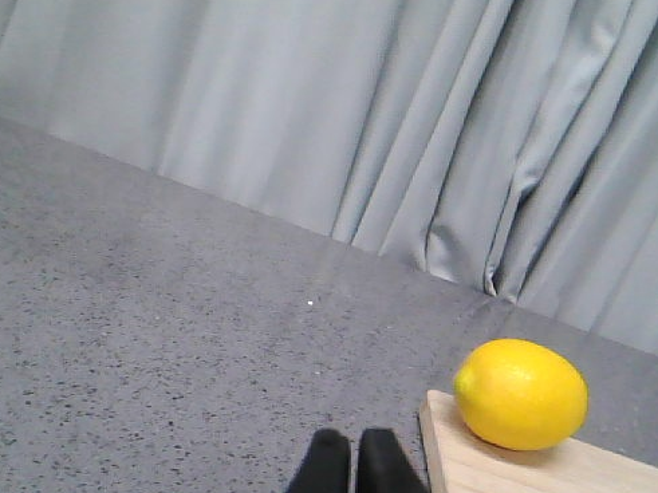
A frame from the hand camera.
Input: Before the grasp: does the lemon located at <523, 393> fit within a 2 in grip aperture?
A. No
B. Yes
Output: A. No
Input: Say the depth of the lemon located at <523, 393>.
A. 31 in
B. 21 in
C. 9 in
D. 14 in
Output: D. 14 in
